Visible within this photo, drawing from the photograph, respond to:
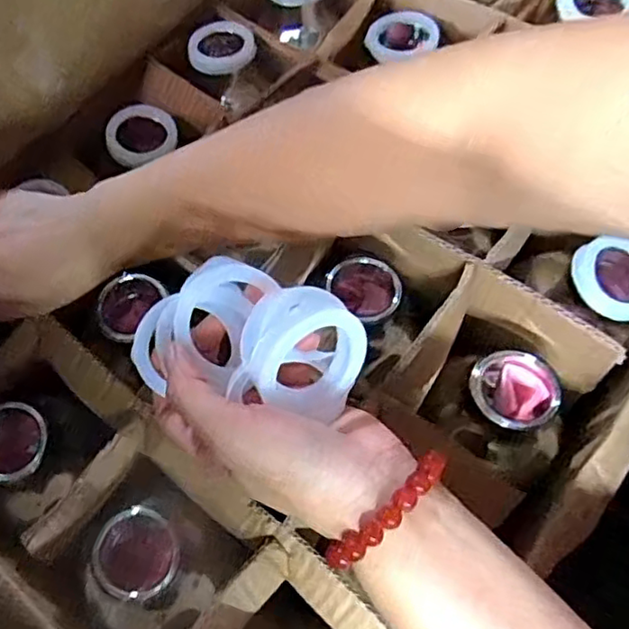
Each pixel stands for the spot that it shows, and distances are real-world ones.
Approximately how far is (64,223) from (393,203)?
0.587 ft

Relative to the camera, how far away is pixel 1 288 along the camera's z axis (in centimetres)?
36.9

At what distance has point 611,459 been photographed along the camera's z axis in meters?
0.400

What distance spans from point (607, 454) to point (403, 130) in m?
0.224

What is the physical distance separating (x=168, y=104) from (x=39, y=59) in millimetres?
114

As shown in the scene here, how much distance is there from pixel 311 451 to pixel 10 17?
383 millimetres

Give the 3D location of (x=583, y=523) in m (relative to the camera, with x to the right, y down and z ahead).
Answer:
(0.151, 0.121, 0.402)

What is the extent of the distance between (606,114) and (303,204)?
5.37 inches

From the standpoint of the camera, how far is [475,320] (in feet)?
1.627

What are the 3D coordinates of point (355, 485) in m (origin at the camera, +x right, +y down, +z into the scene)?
(0.015, 0.070, 0.271)

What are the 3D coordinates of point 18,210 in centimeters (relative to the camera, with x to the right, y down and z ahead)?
(-17.6, -6.2, 36.9)

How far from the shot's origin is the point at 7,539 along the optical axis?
1.328 feet

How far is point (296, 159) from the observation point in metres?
0.327

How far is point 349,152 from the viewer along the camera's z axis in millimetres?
321

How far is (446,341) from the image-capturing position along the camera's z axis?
0.443 metres

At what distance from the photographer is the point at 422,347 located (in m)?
0.440

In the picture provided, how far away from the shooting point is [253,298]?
1.020 ft
